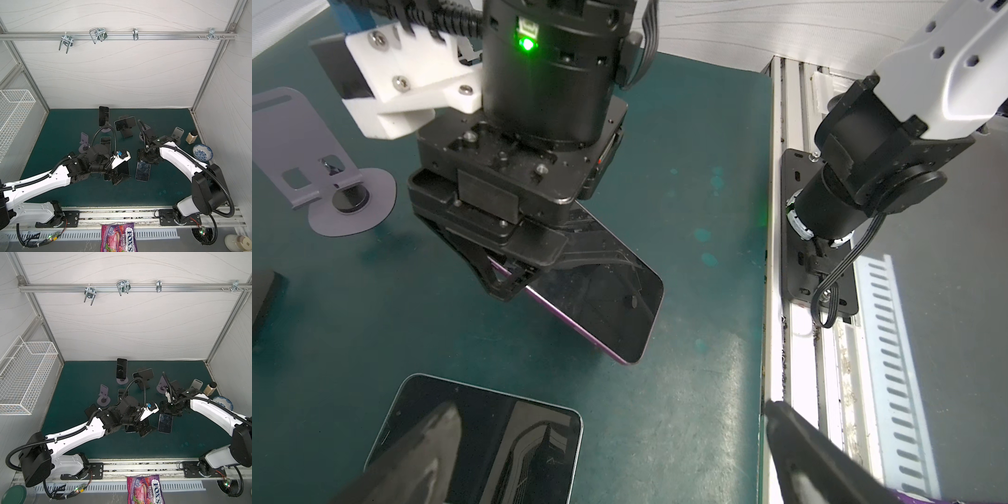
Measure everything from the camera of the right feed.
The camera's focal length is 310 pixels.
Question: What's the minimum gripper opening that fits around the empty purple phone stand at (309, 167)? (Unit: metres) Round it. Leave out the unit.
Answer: 0.06

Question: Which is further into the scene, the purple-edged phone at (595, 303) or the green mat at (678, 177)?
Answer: green mat

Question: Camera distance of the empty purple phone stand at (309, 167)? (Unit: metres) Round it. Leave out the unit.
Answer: 0.27

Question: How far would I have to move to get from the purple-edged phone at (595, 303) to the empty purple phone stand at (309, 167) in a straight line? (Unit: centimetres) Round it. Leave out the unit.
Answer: 28

